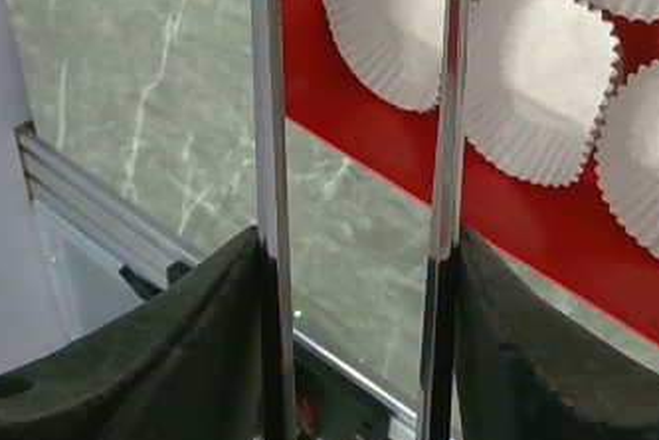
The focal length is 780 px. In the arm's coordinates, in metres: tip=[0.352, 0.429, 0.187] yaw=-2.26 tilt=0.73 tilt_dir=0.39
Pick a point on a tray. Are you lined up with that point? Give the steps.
Tray: pixel (559, 230)
Spot straight below the gripper: (656, 18)
Gap right in the picture: about -0.015 m
Gap up in the picture: about -0.081 m
Picture right, in the arm's axes = (cos(yaw), sin(yaw)) = (cos(-2.26), sin(-2.26)) = (-0.636, -0.772)
Picture up, in the arm's axes = (-sin(yaw), cos(yaw)) = (0.772, -0.636)
Move = gap right * picture right + gap up * picture up = -0.015 * (-0.636, -0.772) + (-0.081) * (0.772, -0.636) = (-0.053, 0.063) m
New position = tip + move = (0.352, 0.429) + (-0.053, 0.063) = (0.299, 0.492) m
Distance to move = sqrt((-0.053)^2 + 0.063^2) = 0.082 m
Lined up (within 0.02 m)? 0.082 >= 0.02, so no
